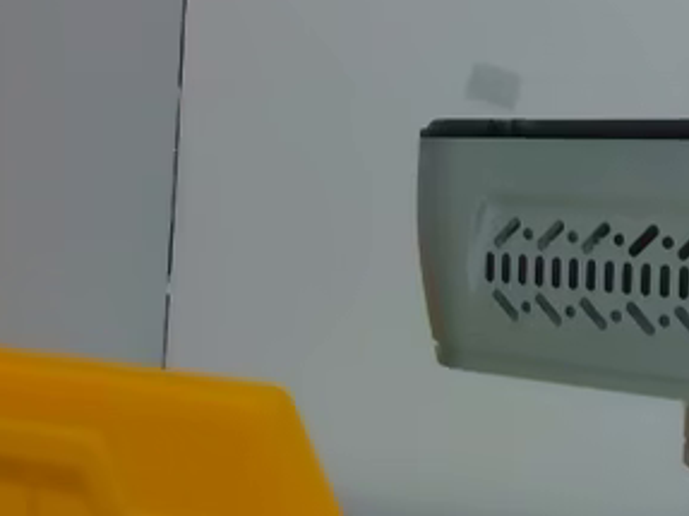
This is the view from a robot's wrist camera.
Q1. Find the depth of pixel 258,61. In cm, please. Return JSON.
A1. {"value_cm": 88.2}

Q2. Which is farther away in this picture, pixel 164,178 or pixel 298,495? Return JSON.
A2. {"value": "pixel 164,178"}

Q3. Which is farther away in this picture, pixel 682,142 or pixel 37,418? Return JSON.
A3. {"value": "pixel 37,418"}

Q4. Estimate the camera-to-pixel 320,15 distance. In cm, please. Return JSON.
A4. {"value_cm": 86.9}

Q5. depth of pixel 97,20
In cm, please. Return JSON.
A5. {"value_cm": 80.4}

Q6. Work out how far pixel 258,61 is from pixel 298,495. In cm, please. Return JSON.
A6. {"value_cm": 38.4}

